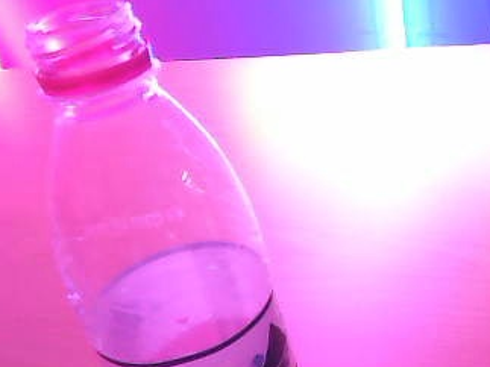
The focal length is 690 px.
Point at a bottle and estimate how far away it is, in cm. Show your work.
Pixel: (160, 255)
Edges: (81, 317), (265, 256)
Size in pixels = sqrt((265 - 81)^2 + (317 - 256)^2) = 194 px
Real size: about 6.1 cm
Depth = focal length * real size / size in pixels = 690 * 6.1 / 194 = 21.7 cm
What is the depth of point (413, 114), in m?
0.64
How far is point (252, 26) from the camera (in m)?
2.20
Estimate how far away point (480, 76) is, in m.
0.69
